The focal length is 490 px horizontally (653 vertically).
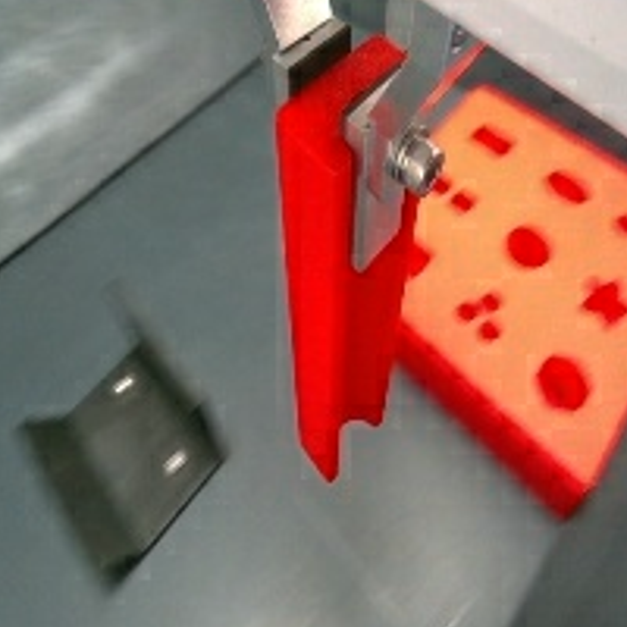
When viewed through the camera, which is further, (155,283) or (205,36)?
(205,36)

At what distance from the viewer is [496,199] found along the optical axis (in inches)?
16.80

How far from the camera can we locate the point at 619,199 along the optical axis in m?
0.417

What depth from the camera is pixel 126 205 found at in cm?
52.7

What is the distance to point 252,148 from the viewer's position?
0.553 meters

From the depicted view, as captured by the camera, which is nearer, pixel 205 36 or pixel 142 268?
pixel 142 268

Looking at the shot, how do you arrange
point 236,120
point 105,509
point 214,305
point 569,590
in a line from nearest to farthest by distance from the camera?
point 569,590 < point 105,509 < point 214,305 < point 236,120

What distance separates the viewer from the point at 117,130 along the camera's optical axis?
0.544 m

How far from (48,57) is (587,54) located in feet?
1.912

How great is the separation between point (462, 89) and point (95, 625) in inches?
21.12

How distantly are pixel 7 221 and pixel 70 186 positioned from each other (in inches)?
2.59

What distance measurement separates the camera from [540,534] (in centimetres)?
35.0

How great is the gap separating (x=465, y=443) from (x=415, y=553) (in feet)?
0.253

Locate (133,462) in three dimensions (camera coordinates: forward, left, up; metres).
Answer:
(0.389, 0.143, -0.089)

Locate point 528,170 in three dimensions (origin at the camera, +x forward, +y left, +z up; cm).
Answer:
(43.9, -19.5, 9.7)

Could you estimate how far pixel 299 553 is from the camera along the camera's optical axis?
1.171 feet

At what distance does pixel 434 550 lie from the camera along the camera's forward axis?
0.351m

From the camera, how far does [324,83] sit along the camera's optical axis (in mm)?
133

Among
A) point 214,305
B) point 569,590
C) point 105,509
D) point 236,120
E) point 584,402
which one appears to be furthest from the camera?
point 236,120

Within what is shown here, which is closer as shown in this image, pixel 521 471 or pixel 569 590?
pixel 569 590

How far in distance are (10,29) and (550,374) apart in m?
0.566

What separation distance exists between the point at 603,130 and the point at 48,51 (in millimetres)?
582

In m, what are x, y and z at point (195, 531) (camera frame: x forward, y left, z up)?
(0.369, 0.088, -0.123)
